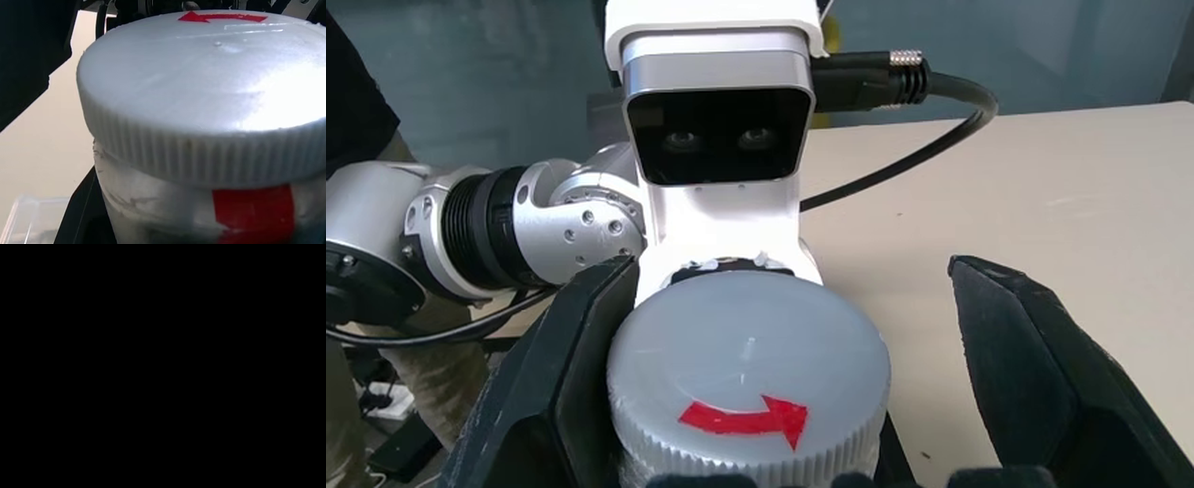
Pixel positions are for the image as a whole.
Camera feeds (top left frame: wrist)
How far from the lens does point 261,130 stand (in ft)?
0.155

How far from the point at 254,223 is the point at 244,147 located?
0.017m

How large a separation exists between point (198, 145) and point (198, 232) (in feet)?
0.062

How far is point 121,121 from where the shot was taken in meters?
0.055

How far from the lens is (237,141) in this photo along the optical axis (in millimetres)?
48

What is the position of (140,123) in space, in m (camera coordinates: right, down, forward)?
(-0.004, 0.000, 0.053)

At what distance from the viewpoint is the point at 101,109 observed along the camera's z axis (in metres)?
0.058

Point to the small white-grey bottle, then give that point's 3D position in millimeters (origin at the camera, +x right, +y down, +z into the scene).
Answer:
[222, 197], at (11, 14, 55)

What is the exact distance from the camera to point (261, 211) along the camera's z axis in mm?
55

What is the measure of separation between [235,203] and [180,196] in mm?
10

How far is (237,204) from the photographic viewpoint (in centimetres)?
5.5

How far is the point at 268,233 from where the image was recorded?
56 millimetres

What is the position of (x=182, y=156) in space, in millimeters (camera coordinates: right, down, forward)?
(3, 6, 51)

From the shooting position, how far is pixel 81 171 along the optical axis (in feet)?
0.977
